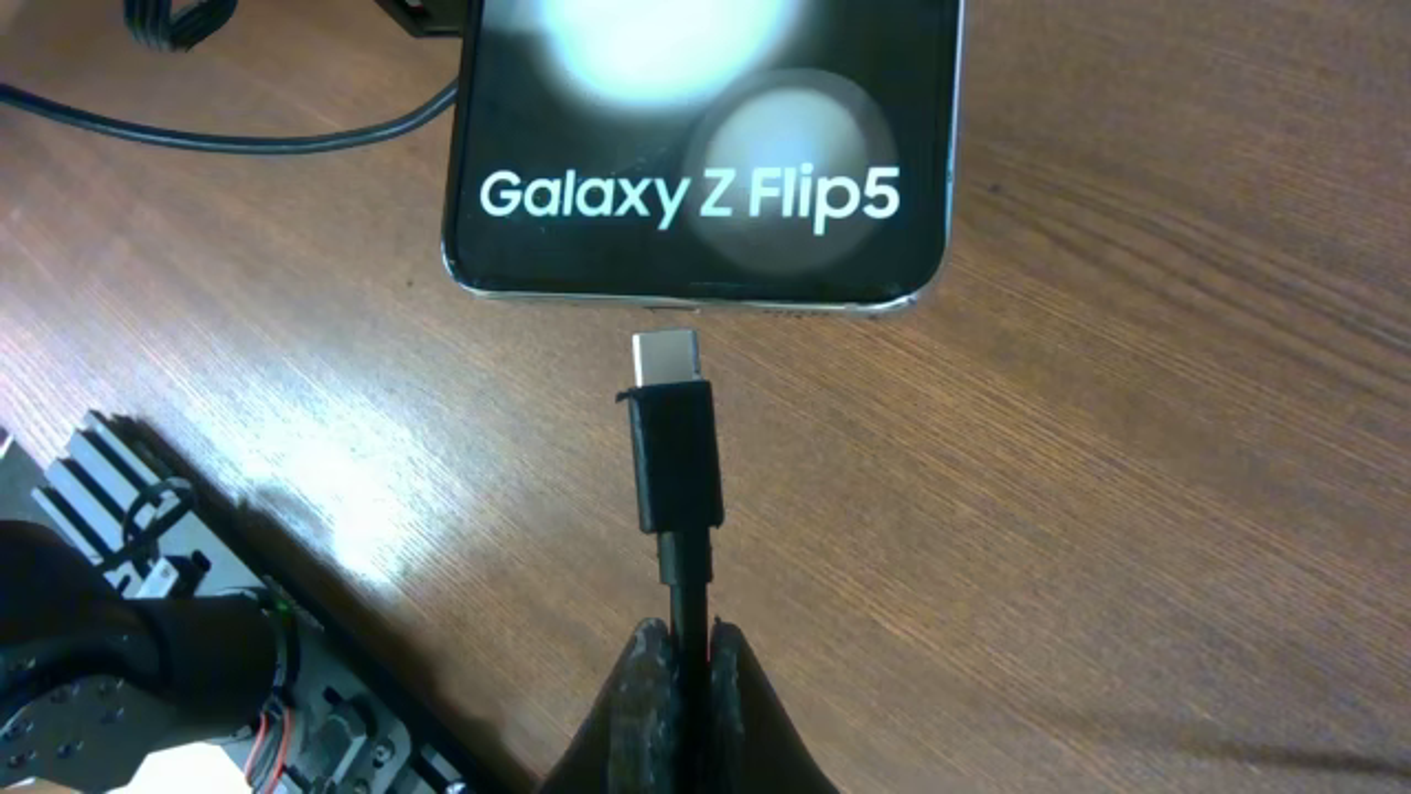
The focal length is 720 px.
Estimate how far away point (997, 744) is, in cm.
27.0
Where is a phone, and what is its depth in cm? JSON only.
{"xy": [702, 142], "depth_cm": 9.6}
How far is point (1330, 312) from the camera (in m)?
0.275
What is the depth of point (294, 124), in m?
0.457
